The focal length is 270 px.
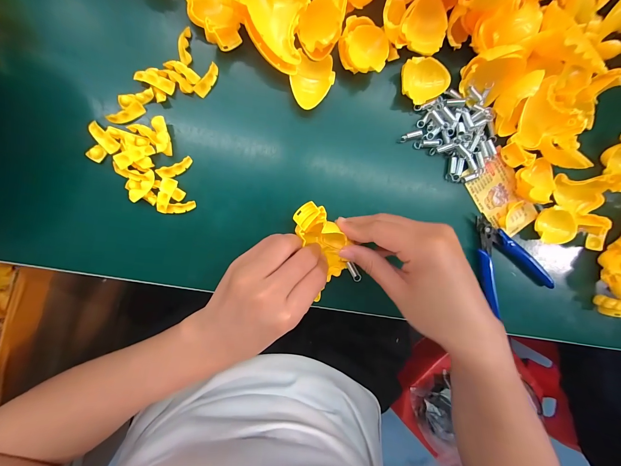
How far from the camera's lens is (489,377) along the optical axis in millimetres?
182

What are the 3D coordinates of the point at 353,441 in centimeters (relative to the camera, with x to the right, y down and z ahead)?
(4.9, 23.8, 30.6)

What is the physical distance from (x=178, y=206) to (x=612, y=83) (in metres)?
0.425

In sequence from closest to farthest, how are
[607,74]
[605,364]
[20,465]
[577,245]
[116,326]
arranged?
[20,465] → [607,74] → [577,245] → [116,326] → [605,364]

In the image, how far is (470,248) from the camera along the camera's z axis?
279 mm

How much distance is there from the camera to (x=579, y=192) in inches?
11.18

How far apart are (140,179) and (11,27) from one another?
5.94 inches

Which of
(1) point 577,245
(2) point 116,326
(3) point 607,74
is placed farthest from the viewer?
(2) point 116,326

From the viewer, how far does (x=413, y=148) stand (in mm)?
261

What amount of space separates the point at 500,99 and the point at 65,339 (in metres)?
0.546

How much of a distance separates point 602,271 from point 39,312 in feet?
1.976

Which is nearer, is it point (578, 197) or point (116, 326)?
point (578, 197)

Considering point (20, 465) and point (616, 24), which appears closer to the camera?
point (20, 465)

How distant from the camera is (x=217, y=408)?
27.3cm

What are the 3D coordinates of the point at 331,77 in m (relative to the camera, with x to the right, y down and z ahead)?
(0.018, -0.135, 0.233)

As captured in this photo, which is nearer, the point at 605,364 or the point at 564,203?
the point at 564,203

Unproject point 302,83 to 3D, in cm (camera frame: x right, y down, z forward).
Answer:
(-0.7, -12.9, 23.1)

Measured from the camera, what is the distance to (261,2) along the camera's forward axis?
0.675 feet

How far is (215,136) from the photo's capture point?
0.771ft

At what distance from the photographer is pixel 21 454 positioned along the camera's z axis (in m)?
0.201

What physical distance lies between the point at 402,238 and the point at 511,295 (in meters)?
0.249

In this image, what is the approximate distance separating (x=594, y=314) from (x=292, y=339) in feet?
1.156

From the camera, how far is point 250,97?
244 millimetres
